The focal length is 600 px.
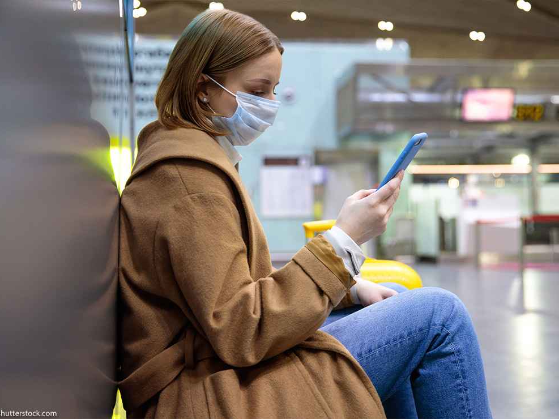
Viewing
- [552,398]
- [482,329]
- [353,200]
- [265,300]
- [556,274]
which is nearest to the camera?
[265,300]

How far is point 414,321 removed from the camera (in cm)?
112

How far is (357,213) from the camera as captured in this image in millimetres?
1048

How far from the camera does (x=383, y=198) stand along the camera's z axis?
1.07 meters

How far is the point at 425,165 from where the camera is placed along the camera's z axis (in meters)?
15.5

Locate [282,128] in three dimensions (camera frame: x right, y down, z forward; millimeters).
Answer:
(46, -1303, 9547)

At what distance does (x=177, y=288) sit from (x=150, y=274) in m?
0.07

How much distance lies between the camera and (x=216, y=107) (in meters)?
1.20

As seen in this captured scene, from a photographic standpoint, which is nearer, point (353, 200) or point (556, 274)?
point (353, 200)

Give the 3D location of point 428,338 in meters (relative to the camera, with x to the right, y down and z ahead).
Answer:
(0.28, 0.24, 1.12)

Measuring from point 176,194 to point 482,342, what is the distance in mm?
3148

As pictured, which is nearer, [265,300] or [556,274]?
[265,300]

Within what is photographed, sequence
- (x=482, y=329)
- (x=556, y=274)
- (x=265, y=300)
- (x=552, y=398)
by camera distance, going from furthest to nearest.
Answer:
(x=556, y=274) → (x=482, y=329) → (x=552, y=398) → (x=265, y=300)

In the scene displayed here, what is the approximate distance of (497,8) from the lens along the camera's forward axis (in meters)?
4.83

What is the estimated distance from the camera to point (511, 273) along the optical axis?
29.7 ft

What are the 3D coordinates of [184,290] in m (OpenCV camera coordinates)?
(-0.15, 0.13, 0.92)

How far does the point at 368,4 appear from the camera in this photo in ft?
13.9

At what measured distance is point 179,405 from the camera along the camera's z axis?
962 mm

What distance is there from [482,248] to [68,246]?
1255cm

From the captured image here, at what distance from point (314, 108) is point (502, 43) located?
323 cm

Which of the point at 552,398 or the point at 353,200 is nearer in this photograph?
the point at 353,200

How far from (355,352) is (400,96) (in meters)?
9.00

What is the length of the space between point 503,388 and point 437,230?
397 inches
